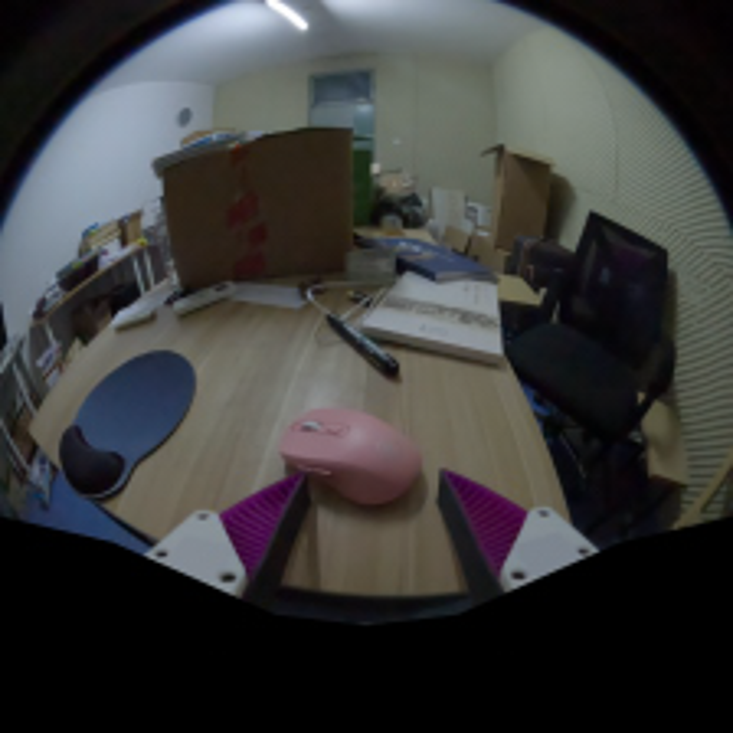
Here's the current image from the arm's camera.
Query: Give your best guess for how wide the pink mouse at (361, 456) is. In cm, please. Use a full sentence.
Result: The breadth of the pink mouse at (361, 456) is about 5.5 centimeters.
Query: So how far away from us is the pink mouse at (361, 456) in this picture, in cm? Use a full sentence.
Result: Looking through the camera, the pink mouse at (361, 456) is about 17.7 centimeters away.
